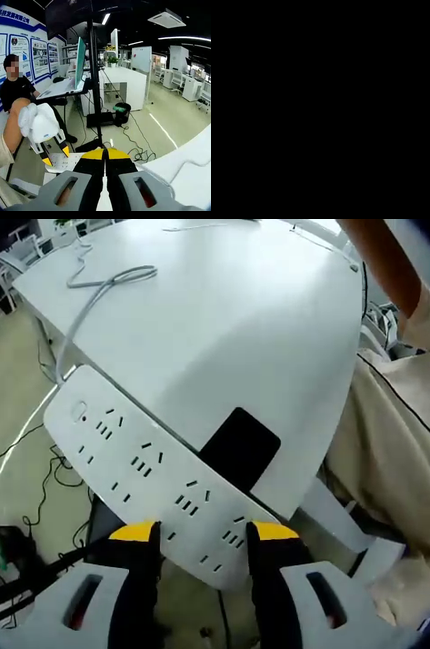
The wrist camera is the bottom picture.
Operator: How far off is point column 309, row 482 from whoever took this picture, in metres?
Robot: 0.154
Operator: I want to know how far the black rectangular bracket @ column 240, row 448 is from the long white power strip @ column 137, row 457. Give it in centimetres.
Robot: 7.9
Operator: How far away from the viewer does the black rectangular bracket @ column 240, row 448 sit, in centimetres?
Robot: 15.1
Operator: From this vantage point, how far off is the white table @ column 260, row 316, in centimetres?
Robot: 20.1
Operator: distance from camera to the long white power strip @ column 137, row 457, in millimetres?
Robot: 127
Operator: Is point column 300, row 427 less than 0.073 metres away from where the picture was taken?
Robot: Nope
